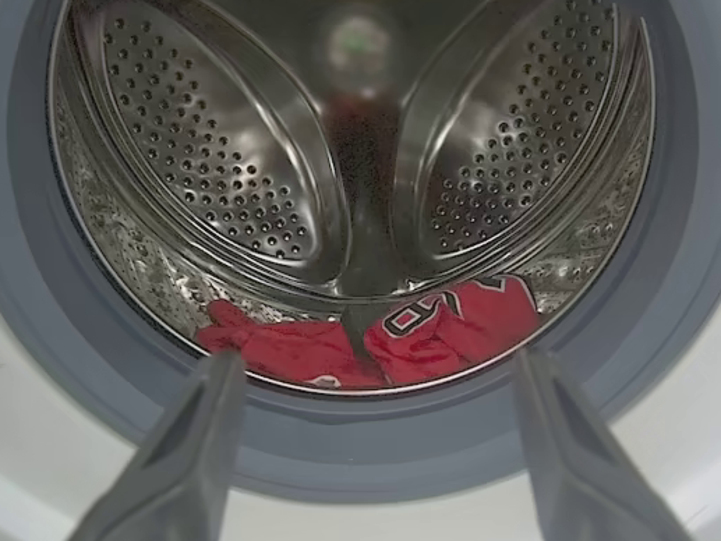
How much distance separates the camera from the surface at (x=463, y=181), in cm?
70.6

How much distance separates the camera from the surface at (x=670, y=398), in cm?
33.5

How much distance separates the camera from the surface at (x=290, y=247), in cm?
73.8

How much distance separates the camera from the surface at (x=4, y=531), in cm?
35.8

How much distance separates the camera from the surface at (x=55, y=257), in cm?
33.7

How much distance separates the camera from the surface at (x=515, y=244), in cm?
71.8

